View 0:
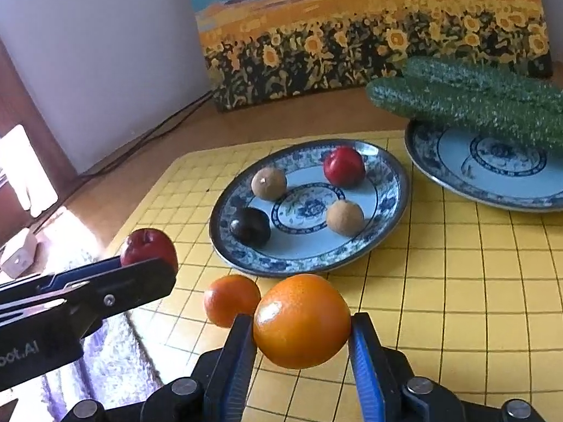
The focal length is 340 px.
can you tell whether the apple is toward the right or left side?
left

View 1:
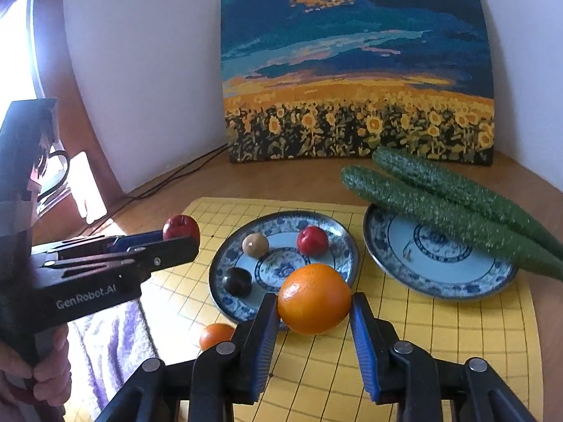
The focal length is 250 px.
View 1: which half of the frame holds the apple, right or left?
left

